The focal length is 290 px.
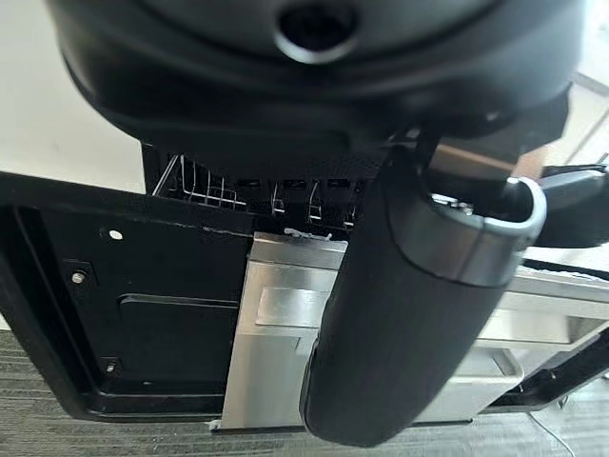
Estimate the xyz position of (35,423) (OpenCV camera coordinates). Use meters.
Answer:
(-0.514, 0.339, 0.512)

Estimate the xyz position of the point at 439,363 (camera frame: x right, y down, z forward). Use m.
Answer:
(0.030, 0.031, 0.072)

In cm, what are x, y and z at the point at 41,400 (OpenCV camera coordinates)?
(-52.7, 31.1, 54.0)

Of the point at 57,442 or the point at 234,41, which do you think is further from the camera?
the point at 57,442

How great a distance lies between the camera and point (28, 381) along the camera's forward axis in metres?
0.558

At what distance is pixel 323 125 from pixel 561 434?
45.10 inches

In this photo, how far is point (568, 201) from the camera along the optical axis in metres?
0.160

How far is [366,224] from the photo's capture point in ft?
0.216

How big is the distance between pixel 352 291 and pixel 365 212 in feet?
0.066

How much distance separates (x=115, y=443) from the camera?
1.706 feet

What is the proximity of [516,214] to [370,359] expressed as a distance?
0.157 feet

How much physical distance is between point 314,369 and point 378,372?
2.1 cm

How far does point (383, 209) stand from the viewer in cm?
6.2

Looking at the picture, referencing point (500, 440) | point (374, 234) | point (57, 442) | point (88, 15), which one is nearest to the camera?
point (88, 15)

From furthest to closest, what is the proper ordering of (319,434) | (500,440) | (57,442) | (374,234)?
(500,440) > (57,442) > (319,434) > (374,234)

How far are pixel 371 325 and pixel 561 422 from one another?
113.9cm

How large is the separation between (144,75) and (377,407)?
0.093 meters

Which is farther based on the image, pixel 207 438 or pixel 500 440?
pixel 500 440

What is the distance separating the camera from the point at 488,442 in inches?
28.17

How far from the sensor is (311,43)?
4.3 centimetres

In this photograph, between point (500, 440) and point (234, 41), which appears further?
point (500, 440)

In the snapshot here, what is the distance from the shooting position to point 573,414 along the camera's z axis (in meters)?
0.845

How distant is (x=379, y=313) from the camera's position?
0.068 metres
